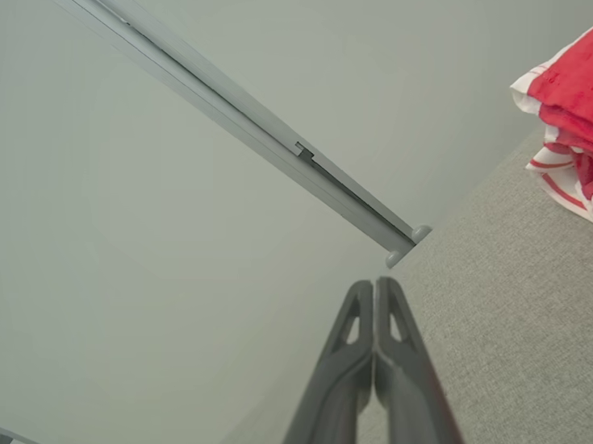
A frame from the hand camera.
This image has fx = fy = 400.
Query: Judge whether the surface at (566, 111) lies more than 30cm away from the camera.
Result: no
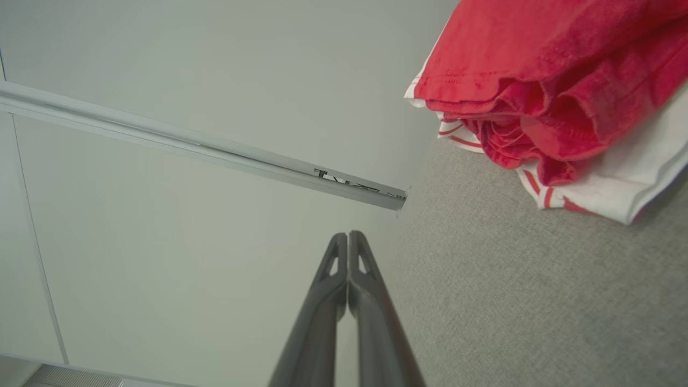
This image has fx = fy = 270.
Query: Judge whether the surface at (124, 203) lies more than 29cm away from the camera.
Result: yes
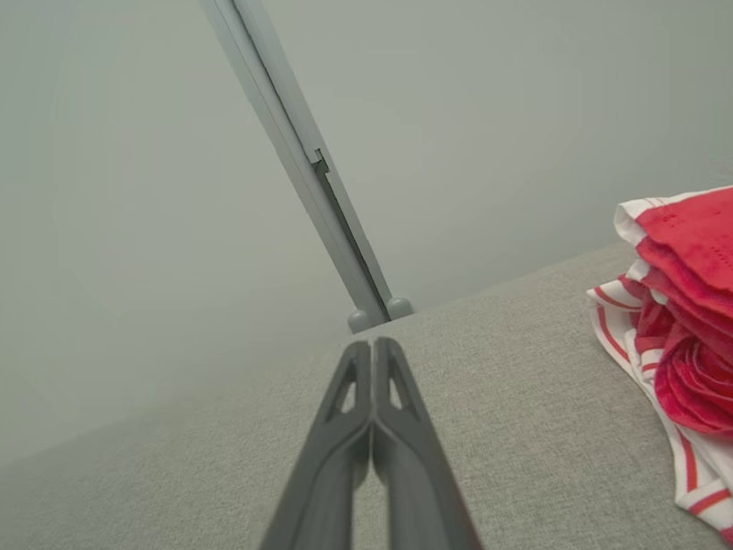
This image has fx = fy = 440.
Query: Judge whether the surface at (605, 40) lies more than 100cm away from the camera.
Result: no
